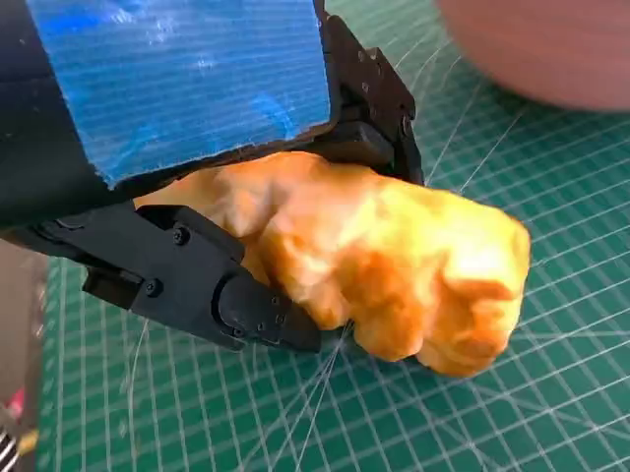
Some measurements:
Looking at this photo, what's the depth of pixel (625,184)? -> about 16.8 cm
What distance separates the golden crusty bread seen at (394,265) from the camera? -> about 11.3 cm
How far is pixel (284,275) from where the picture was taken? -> about 11.7 cm
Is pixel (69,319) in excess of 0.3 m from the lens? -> no
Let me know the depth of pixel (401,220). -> about 11.4 cm
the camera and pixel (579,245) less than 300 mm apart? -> yes
